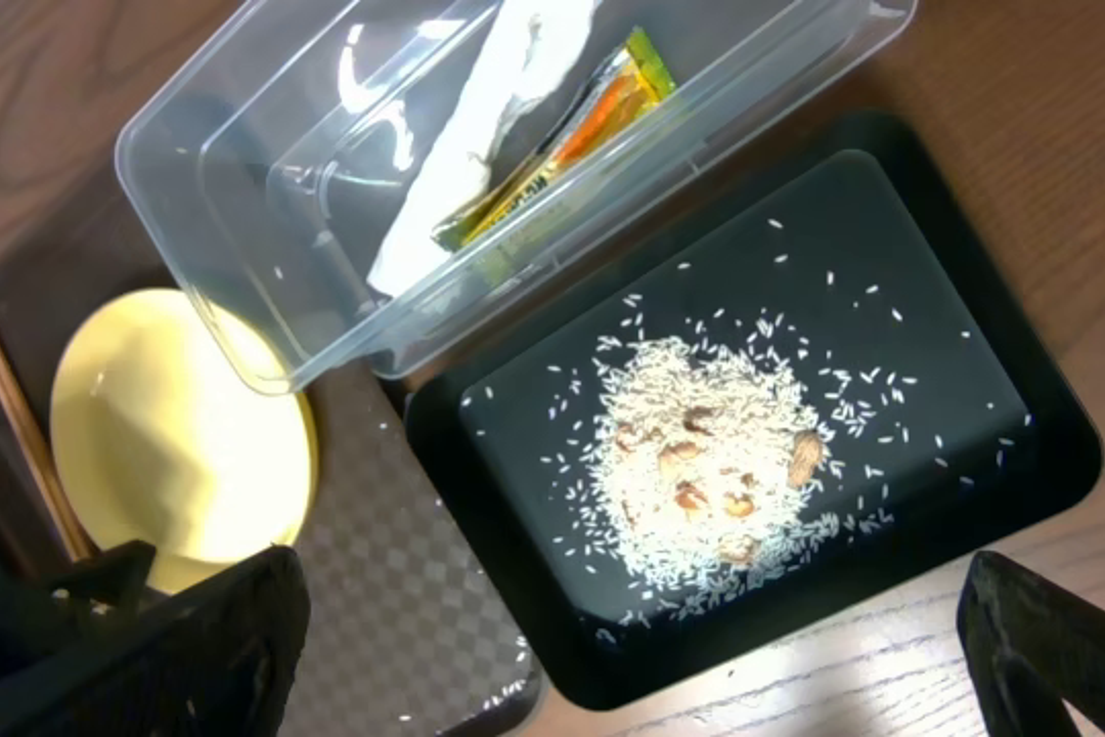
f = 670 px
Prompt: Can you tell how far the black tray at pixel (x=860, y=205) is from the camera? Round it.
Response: 12 inches

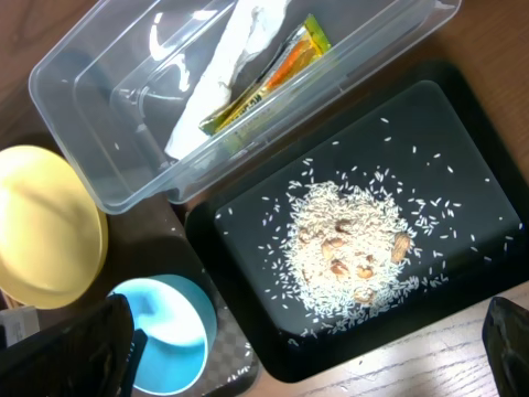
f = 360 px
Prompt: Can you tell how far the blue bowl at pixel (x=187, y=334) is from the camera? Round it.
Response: 15 inches

